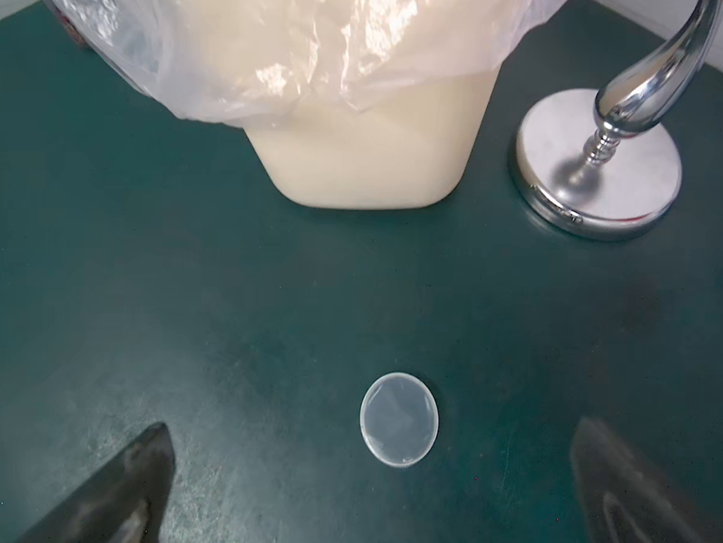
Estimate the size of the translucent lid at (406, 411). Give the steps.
Actual span ≈ 5.7 cm
Opposite edges: (369, 448), (428, 390)
Span in the image = √((428 - 369)² + (448 - 390)²) = 83 px
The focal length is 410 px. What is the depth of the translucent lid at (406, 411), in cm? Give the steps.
Distance from the camera = focal length · actual span / span in the image = 410 · 5.7 / 83 = 28.2 cm
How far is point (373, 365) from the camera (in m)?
0.32
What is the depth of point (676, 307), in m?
0.33
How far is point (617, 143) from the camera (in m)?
0.34
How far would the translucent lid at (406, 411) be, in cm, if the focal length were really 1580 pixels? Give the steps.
Distance from the camera = focal length · actual span / span in the image = 1580 · 5.7 / 83 = 108.5 cm
